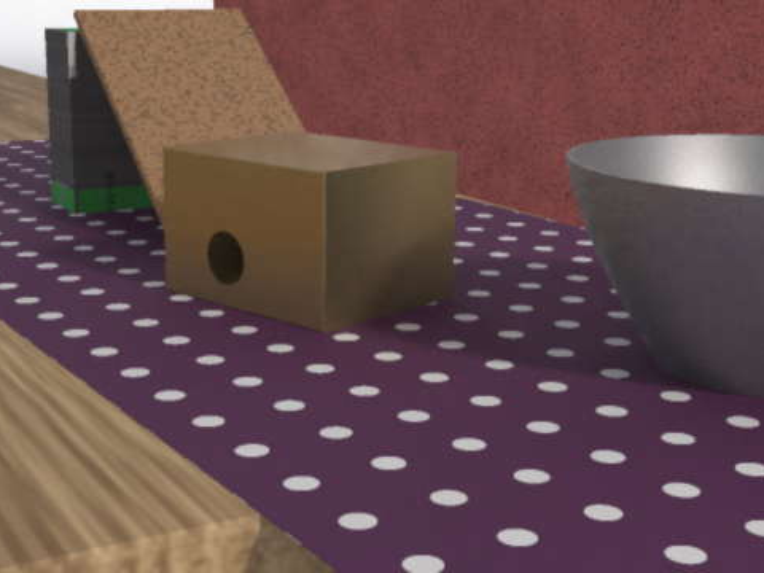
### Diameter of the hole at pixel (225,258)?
roughly 1.7 cm

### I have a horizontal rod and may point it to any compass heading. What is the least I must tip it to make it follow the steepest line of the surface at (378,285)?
roughly 90 deg

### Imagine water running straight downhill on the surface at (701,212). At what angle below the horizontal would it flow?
roughly 77 deg

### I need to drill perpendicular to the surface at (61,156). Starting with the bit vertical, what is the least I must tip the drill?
roughly 90 deg

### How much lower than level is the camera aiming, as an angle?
roughly 14 deg

